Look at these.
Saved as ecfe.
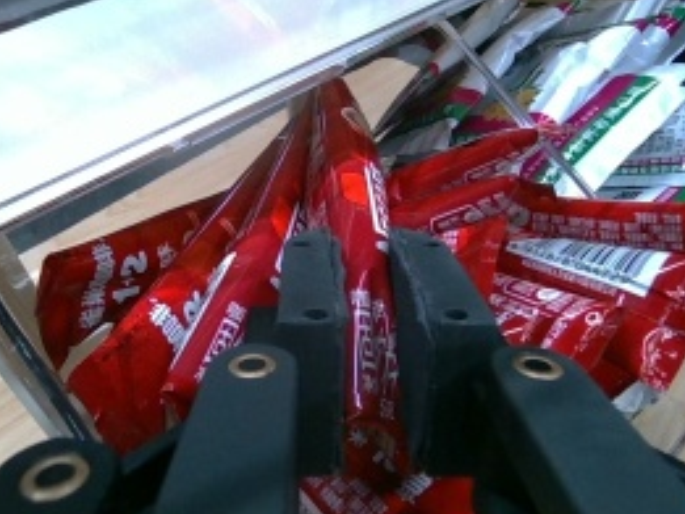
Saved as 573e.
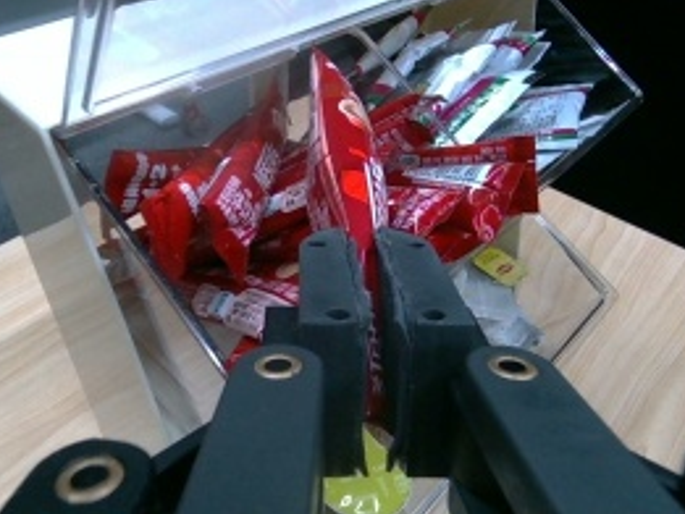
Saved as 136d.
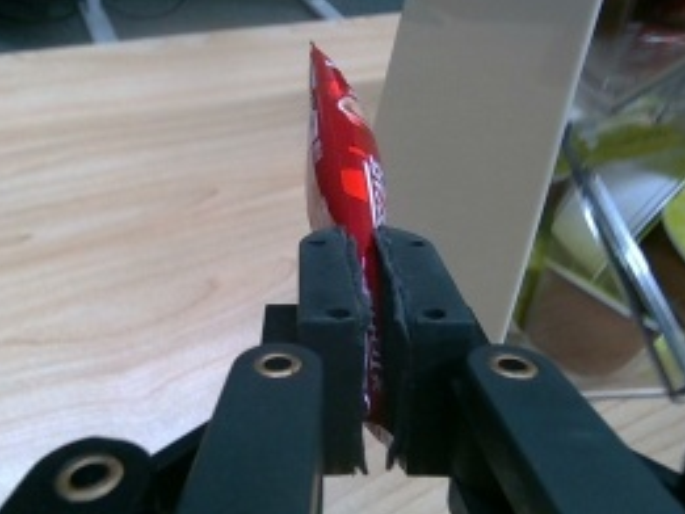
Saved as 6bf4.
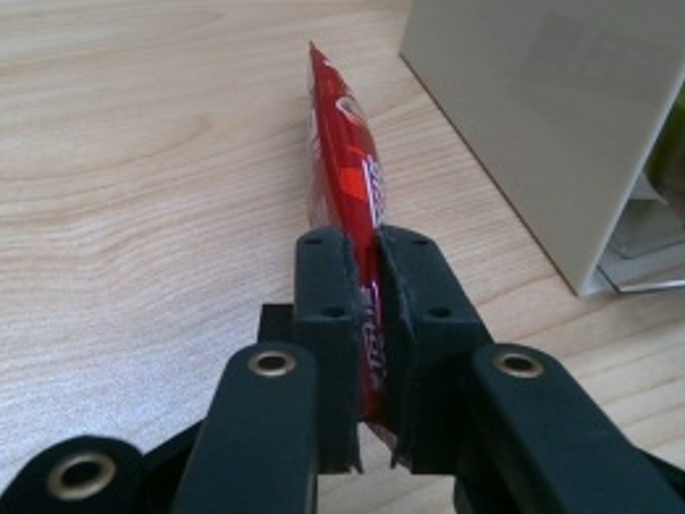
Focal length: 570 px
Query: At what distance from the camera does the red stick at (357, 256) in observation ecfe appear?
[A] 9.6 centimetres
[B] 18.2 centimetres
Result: A
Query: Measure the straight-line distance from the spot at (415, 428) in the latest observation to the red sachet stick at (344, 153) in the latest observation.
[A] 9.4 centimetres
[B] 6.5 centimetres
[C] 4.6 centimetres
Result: B
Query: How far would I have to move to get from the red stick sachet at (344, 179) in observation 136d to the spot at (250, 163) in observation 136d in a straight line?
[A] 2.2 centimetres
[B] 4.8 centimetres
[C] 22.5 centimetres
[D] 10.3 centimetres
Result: C
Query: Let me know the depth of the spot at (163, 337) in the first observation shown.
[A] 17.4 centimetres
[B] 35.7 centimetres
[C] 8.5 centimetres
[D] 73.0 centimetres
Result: C
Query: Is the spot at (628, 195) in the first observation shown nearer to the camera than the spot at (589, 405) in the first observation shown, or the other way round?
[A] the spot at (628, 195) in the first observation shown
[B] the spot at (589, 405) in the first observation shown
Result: B
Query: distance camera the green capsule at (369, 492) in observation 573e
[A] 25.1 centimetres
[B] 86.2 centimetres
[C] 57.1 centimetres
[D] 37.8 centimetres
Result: A
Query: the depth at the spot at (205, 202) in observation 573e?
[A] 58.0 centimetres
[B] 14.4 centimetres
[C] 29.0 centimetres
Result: B
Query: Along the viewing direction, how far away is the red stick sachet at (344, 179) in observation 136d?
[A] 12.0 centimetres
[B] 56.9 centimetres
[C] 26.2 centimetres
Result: A
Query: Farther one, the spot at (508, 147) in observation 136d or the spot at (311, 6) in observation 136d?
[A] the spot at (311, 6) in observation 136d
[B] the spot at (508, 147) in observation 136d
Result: A
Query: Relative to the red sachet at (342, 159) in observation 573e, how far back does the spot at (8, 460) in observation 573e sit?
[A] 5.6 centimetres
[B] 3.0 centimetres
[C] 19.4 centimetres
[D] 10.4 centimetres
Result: C
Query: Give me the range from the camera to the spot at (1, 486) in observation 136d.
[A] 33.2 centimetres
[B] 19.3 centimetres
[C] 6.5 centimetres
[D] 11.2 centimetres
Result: B
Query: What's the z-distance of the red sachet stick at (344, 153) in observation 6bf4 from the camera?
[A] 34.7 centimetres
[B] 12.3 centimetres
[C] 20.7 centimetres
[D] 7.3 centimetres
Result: B
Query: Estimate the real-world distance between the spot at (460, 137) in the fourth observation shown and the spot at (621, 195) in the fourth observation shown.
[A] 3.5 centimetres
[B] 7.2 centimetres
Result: B
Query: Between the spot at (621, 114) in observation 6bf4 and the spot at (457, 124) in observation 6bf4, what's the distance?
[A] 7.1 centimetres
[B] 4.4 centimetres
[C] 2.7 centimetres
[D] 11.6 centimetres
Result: A
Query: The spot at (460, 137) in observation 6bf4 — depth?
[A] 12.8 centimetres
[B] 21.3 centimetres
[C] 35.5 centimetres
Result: B
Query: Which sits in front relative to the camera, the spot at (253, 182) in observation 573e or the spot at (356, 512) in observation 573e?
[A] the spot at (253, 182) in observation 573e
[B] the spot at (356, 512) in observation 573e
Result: A
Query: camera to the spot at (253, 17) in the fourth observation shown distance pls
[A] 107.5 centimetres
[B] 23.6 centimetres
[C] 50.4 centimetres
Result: B
